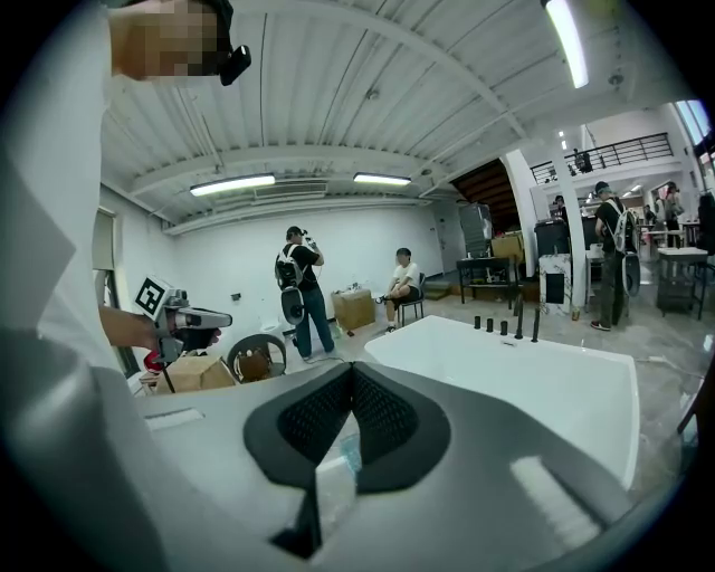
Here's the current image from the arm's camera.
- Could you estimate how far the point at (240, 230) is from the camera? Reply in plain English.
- 10.0 ft or so.
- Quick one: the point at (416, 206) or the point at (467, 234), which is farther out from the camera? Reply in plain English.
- My answer is the point at (416, 206).
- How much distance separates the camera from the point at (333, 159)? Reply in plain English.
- The depth is 6.9 ft.
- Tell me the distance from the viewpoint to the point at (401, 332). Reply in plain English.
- Maybe 4.3 ft.
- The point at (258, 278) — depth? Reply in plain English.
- The point at (258, 278) sits about 10.4 ft away.
